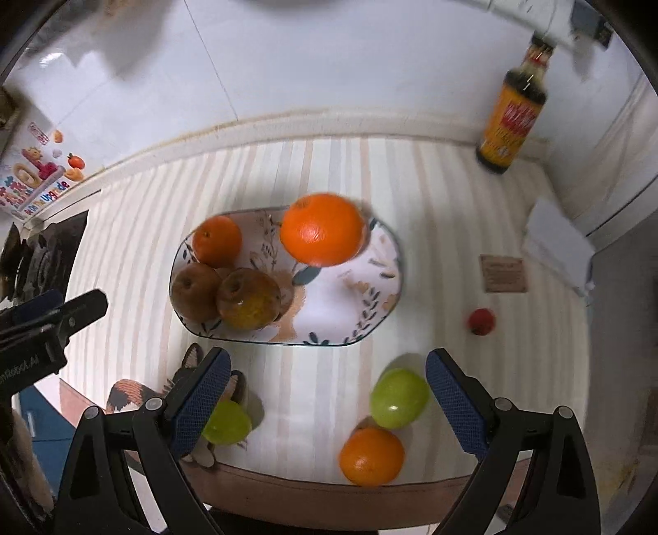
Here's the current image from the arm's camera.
What's the z-distance of pixel (138, 447) from the camera? Use inches. No need to be exact. Reply in plain English. Pixel (138, 447) is at a depth of 2 in.
Find a striped mat. Give the pixel, then the depth in inches. (432, 197), 12 in
Distance of the small red fruit from the lens? Use inches. No need to be exact. Reply in plain English. As far as I can tell, the small red fruit is 9 in from the camera.
is there an orange here
(Y/N) Y
At what distance from the camera does pixel (422, 372) appear? Use inches. No need to be exact. Reply in plain English. The picture puts pixel (422, 372) at a depth of 10 in.
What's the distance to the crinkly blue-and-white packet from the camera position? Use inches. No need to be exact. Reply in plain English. I can't see the crinkly blue-and-white packet here.
